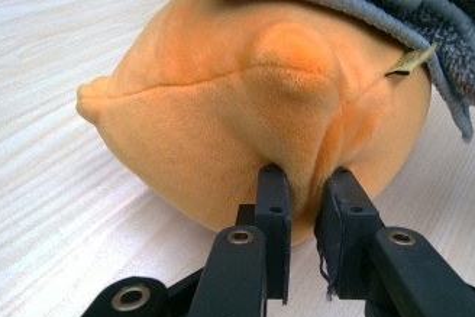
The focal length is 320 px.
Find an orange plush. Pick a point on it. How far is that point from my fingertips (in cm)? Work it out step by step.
Where the fingertips would meet: at (302, 194), depth ≈ 11.4 cm
Orange plush: at (246, 87), depth ≈ 9.8 cm
Forward = object depth - fingertip depth = 9.8 - 11.4 = -1.6 cm
Right of the fingertips ≈ -1.8 cm
Down from the fingertips ≈ -3.5 cm
Total distance = √(forward² + right² + down²) = √((-1.6)² + (-1.8)² + (-3.5)²) = 4.2 cm
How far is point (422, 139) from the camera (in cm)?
21.9
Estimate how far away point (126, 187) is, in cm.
16.8
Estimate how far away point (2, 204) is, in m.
0.153
